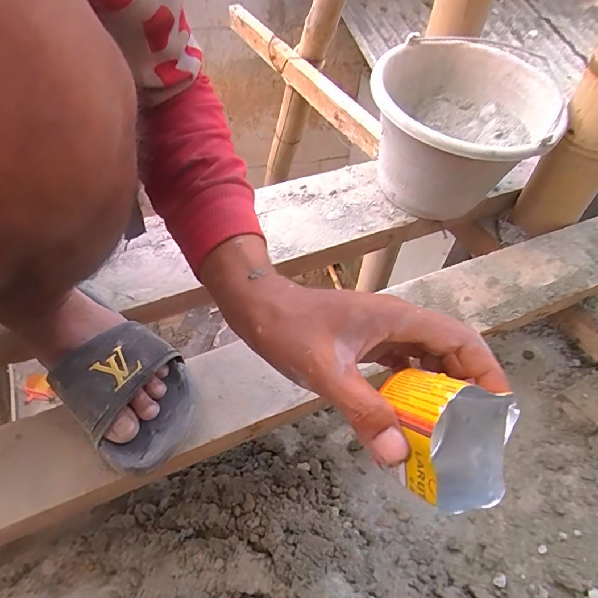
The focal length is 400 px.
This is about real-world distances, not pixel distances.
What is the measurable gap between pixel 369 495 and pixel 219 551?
19.1cm

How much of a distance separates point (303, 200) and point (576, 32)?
4.654 feet

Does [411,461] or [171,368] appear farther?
[171,368]

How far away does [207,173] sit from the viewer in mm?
292

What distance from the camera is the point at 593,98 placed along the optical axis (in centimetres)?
47.2

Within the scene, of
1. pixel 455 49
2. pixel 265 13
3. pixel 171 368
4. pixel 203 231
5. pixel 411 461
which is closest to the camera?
pixel 411 461

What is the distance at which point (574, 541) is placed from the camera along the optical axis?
0.46 m

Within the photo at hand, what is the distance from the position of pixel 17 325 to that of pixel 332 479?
397mm

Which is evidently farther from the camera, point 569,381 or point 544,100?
point 569,381

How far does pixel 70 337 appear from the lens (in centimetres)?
39.4

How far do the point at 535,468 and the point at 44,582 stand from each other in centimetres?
60.6

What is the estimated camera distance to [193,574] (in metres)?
0.43

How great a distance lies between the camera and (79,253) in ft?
0.71

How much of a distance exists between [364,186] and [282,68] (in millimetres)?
574

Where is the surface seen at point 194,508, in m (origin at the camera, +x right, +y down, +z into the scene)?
(-0.121, 0.243, 0.467)

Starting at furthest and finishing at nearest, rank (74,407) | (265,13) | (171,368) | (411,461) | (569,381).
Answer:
(265,13) > (569,381) > (171,368) > (74,407) > (411,461)

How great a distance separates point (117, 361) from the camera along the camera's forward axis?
39.8 centimetres

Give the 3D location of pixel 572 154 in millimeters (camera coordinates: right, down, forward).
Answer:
(352, -186, 519)

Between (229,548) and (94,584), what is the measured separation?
15.9cm

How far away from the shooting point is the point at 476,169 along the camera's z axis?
45.8 centimetres

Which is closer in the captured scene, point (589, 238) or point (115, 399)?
point (115, 399)

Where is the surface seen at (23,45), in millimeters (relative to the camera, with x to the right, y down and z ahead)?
(-81, -74, 118)

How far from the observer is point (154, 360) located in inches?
16.03
